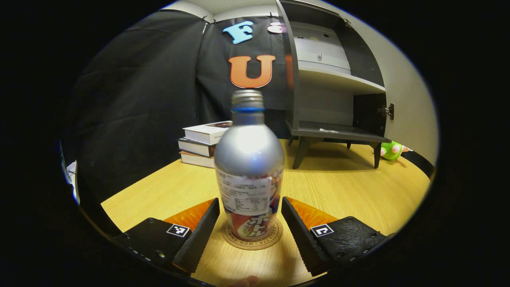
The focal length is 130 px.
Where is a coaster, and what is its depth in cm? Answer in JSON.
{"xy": [252, 239], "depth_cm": 11.7}
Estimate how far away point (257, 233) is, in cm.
11.2
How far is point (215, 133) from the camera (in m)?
0.362
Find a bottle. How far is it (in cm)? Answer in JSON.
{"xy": [250, 167], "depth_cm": 8.7}
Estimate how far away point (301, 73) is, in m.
0.295
